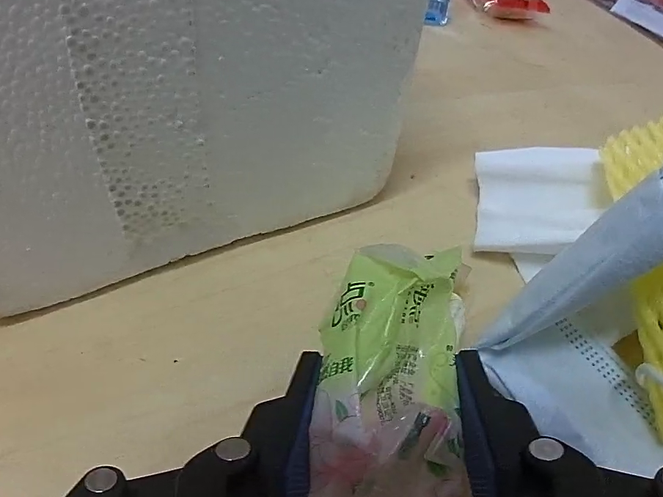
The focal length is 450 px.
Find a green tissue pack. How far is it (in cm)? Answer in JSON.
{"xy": [392, 383], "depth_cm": 9.6}
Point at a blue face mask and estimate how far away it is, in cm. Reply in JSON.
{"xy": [598, 280], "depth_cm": 10.6}
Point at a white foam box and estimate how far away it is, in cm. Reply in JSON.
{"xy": [128, 31], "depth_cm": 7.9}
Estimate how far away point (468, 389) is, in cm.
9.7
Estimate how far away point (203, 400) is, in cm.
11.6
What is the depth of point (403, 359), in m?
0.101
